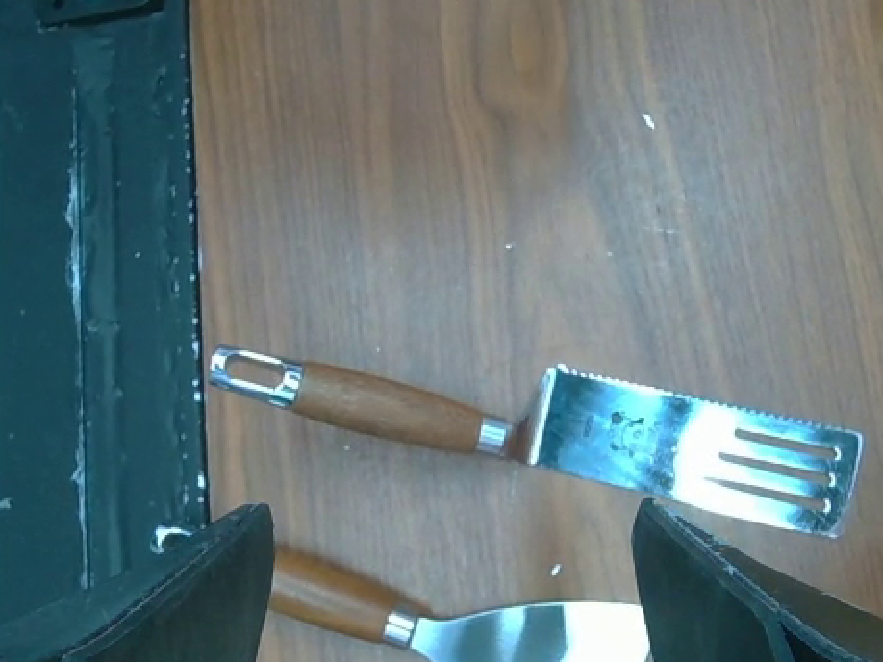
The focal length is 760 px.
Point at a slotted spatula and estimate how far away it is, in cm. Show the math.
Location: (731, 460)
Endpoints: (222, 346), (852, 487)
Span in the image = √((852 − 222)² + (487 − 346)²) = 646 px
True span ≈ 27.0 cm
Distance from the camera = focal length × true span ÷ span in the image = 760 × 27.0 ÷ 646 = 31.8 cm
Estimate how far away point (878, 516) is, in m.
0.318
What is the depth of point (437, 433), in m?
0.314
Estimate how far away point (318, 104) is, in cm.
38.0
